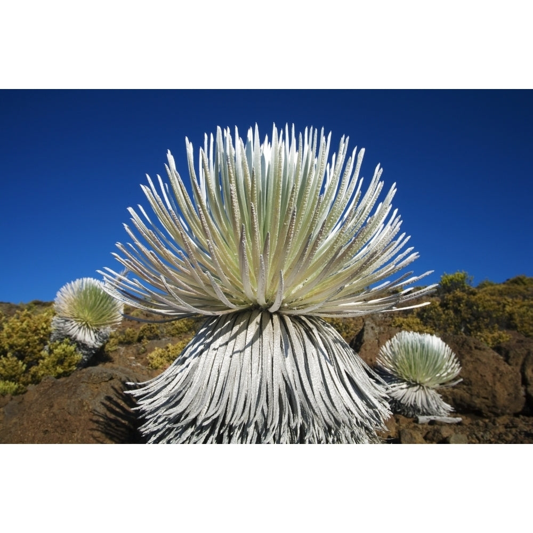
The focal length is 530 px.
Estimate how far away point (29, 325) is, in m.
2.607
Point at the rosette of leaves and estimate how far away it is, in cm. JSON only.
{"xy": [265, 289], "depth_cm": 97.3}
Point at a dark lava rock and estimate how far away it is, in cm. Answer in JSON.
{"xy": [483, 380], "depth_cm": 200.6}
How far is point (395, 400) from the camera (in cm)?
193.7
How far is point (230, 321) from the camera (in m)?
1.020
